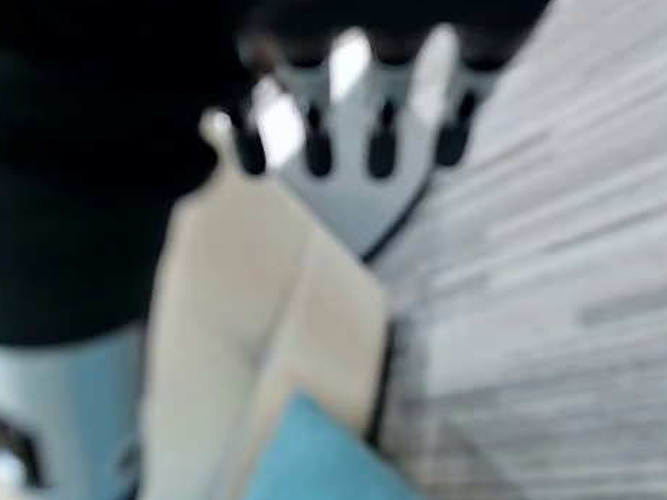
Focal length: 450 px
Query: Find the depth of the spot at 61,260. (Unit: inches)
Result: 2.7 in
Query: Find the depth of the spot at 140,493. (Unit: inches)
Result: 3.9 in
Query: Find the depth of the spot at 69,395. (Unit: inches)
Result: 3.1 in
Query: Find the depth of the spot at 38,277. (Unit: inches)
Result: 2.7 in
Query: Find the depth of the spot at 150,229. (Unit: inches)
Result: 2.9 in
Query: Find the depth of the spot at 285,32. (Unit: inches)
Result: 3.5 in
